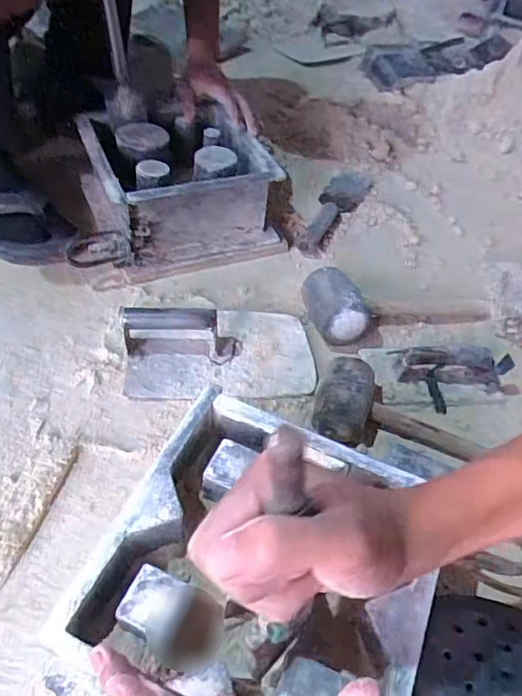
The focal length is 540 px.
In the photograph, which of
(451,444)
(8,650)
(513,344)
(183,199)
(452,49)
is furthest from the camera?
(452,49)

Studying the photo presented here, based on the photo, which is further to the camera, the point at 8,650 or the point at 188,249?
the point at 188,249

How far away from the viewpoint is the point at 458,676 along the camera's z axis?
1.312 ft

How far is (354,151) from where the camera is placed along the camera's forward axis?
102.4 cm

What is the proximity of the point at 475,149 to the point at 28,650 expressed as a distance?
1.153 metres

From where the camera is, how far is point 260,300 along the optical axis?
745mm

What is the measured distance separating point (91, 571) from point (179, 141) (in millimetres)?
642

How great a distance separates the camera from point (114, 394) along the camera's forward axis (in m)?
0.620

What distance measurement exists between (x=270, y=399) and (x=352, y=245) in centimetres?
33.7

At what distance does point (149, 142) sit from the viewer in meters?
0.757

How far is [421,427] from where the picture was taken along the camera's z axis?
61.1 centimetres

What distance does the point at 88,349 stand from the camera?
2.182ft

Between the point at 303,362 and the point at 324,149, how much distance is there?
547mm

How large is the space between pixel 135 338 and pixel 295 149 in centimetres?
57.1

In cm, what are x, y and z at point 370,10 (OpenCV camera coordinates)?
(29.4, -90.2, 144.7)

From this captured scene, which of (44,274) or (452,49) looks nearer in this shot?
(44,274)

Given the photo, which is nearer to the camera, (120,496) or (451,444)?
(120,496)

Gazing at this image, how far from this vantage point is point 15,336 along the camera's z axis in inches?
26.07

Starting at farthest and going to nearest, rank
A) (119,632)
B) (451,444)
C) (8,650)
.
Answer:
(451,444)
(8,650)
(119,632)

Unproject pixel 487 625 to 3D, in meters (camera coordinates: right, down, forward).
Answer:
(0.181, 0.222, 0.432)

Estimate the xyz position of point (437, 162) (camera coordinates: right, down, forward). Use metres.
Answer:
(0.353, -0.372, 1.083)

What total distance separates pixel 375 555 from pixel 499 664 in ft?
0.895

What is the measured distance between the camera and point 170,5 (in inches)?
48.06
